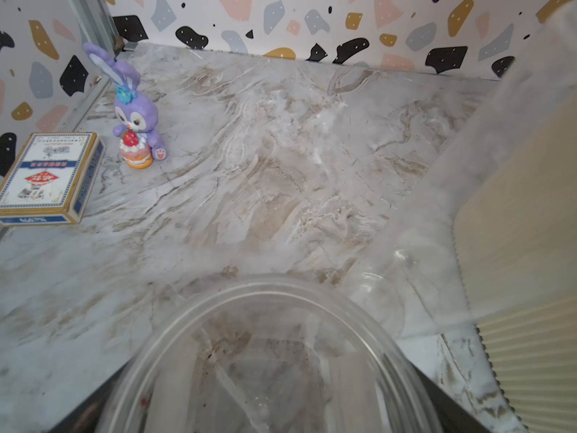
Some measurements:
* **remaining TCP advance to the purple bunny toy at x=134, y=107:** 0.17 m
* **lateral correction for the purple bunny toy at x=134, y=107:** left
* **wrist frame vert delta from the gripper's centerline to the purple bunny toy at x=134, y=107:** up: 0.08 m
